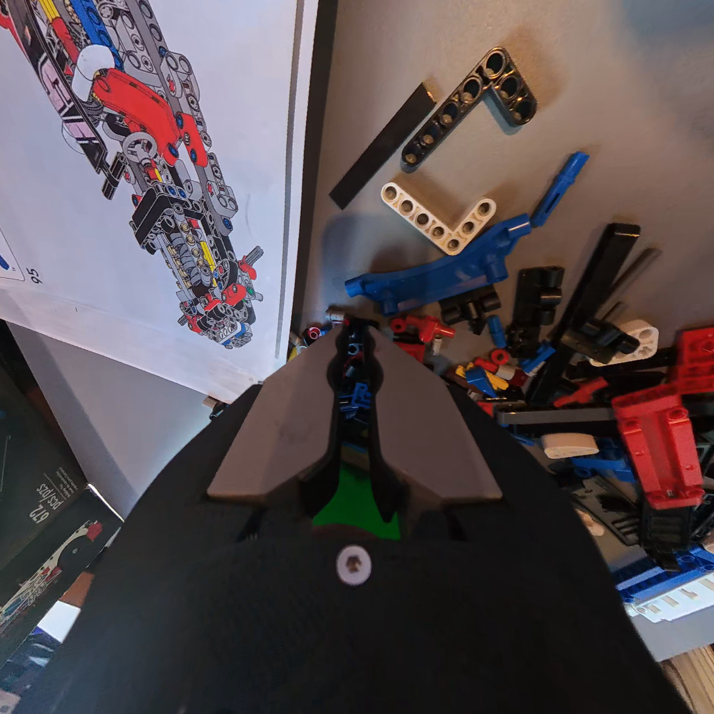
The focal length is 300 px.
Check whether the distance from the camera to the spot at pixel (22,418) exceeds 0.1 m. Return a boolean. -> True
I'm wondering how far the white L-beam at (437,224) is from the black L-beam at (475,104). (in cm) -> 3.8 cm.
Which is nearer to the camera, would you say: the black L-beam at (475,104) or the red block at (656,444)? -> The black L-beam.
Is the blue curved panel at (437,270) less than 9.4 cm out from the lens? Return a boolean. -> False
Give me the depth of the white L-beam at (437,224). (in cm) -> 11.7 cm.
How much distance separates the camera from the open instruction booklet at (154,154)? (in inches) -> 4.5 in.
